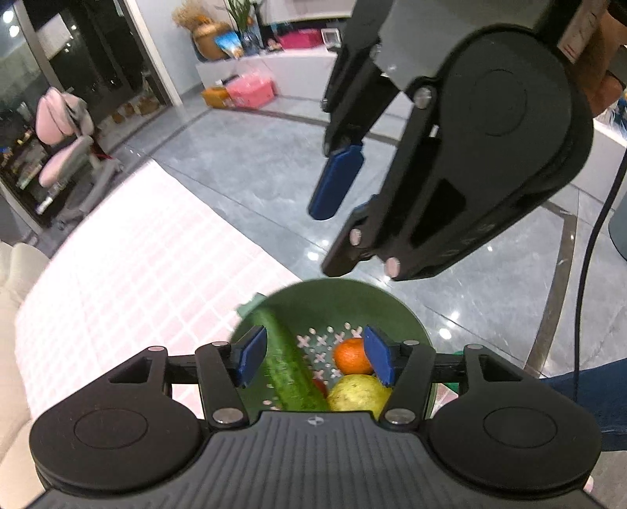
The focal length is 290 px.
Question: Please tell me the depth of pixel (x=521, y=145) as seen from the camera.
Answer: about 4.4 cm

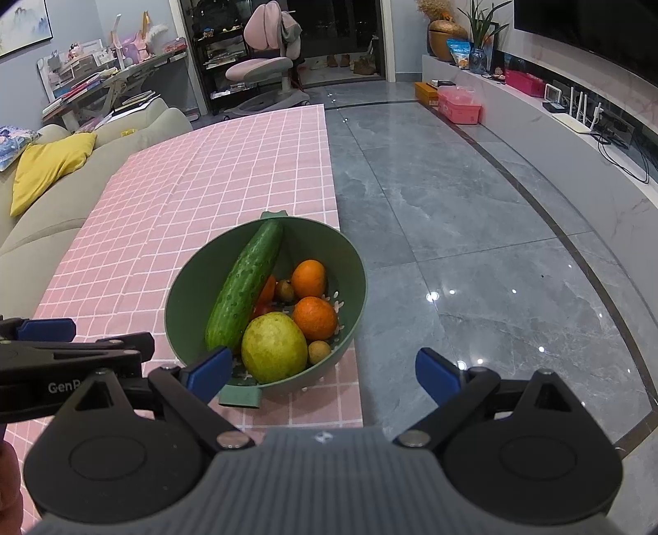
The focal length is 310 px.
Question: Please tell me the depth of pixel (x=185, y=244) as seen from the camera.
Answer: about 46.3 cm

